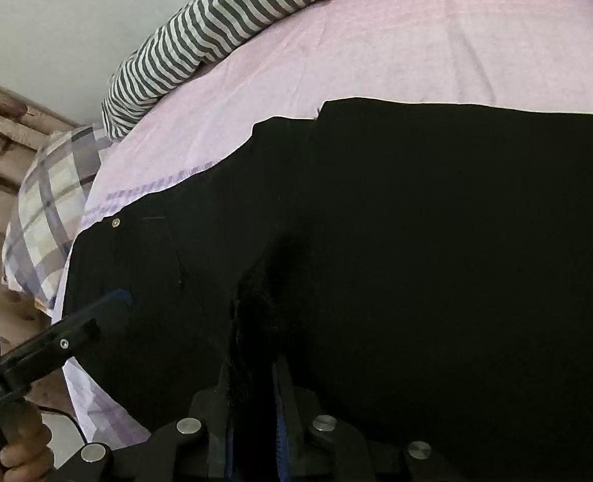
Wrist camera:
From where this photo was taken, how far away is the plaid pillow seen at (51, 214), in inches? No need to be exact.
23 in.
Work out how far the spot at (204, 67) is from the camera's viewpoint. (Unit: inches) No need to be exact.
16 in.
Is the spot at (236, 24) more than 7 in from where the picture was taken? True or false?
True.
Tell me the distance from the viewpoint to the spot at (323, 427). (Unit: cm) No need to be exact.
7 cm.
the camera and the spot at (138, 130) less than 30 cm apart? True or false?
False.
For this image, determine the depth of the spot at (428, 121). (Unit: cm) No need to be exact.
14 cm.
